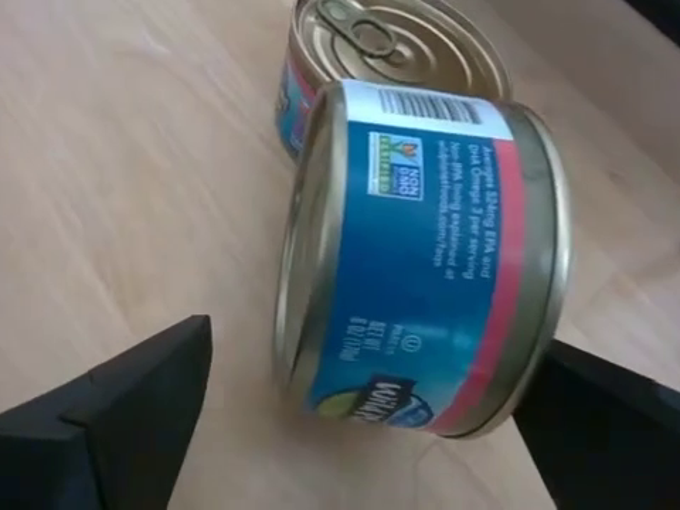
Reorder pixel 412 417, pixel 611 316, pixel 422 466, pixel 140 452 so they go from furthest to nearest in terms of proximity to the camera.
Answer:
pixel 611 316 → pixel 422 466 → pixel 412 417 → pixel 140 452

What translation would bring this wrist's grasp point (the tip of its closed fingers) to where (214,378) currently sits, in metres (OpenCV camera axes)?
(-0.041, 0.017, 0.022)

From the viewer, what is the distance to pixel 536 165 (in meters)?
0.088

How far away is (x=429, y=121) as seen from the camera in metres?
0.090

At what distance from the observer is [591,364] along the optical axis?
84mm

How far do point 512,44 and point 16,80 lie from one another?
0.267 meters

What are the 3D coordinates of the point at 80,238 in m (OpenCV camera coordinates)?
(-0.081, -0.005, 0.138)

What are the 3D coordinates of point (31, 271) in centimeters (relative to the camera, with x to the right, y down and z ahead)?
(-9.0, 0.5, 12.8)

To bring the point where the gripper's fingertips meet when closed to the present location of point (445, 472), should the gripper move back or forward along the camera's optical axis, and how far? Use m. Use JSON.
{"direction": "forward", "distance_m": 0.031}

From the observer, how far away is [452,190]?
0.082 m

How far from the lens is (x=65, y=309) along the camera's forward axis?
126 millimetres

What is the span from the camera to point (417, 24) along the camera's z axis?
0.593ft

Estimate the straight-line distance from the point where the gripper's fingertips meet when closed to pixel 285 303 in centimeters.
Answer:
3.5

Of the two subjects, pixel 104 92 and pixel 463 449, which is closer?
pixel 463 449

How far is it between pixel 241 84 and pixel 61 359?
5.13 inches

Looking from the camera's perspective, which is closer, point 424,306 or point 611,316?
point 424,306

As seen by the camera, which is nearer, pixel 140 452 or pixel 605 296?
pixel 140 452

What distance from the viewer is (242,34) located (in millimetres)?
211

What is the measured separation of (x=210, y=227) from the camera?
0.155 metres

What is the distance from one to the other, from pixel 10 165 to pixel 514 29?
0.295 meters

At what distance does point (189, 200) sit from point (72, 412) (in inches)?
4.26

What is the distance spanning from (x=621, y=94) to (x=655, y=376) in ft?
0.648

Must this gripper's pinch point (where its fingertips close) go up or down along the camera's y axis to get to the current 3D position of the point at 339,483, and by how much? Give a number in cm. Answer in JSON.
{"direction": "down", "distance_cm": 4.5}

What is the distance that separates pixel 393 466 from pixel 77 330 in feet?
0.328

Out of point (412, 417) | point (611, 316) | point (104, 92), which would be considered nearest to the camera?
point (412, 417)

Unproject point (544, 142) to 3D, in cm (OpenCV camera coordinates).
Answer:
(4.0, -2.2, 9.2)

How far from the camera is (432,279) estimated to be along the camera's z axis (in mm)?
80
